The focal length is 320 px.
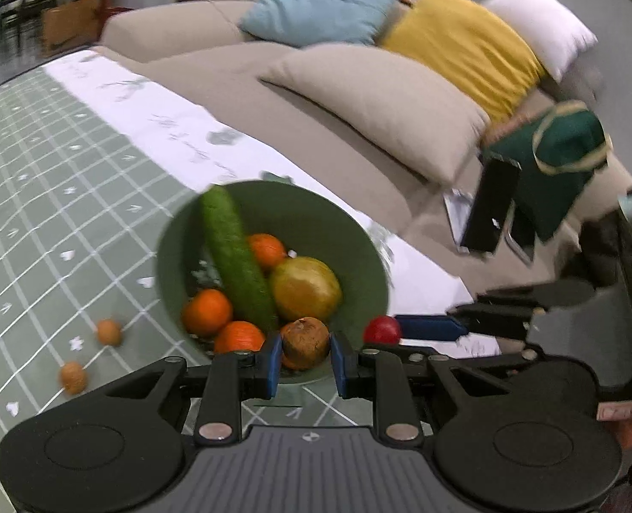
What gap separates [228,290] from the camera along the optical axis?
26.2cm

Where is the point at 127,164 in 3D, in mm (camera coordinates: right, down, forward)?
(-259, -129, 369)

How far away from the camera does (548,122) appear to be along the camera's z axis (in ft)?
1.580

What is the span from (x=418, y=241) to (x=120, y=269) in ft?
1.304

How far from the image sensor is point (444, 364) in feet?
0.306

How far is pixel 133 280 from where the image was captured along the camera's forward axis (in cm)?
28.0

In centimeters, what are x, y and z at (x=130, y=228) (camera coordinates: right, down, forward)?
(-20.8, -3.3, 31.4)

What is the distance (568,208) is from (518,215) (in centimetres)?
13.4

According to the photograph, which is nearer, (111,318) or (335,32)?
(111,318)

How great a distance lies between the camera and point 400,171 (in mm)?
549

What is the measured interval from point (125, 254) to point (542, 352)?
0.358m

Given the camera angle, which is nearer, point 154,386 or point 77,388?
point 154,386

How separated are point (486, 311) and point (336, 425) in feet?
0.559

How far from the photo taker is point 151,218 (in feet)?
1.085

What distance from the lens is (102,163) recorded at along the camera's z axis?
0.357 m

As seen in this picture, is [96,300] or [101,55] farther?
[101,55]

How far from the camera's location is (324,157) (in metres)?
0.499

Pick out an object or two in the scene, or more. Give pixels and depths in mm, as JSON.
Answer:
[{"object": "grey ribbed panel", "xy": [308, 460], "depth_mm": 50}]
